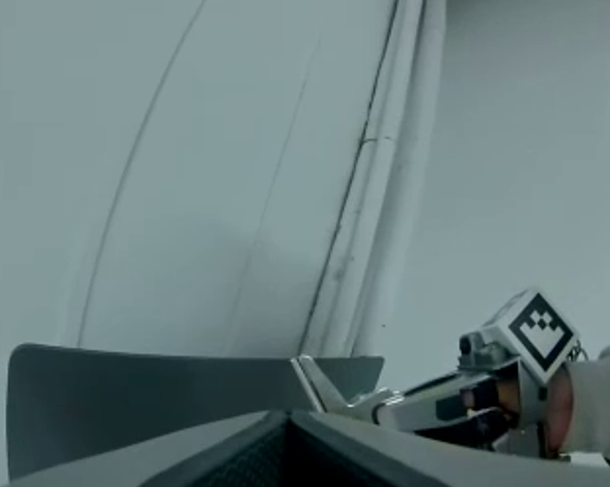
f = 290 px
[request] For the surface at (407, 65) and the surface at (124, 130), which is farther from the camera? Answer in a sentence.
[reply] Depth comparison of the surface at (407, 65) and the surface at (124, 130): the farther is the surface at (407, 65).
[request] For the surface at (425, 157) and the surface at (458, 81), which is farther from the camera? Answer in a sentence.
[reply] Depth comparison of the surface at (425, 157) and the surface at (458, 81): the farther is the surface at (458, 81).
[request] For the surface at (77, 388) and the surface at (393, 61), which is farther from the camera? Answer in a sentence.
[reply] Depth comparison of the surface at (77, 388) and the surface at (393, 61): the farther is the surface at (393, 61).
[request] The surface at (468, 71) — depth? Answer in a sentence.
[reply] In this image, the depth of the surface at (468, 71) is roughly 117.2 cm.
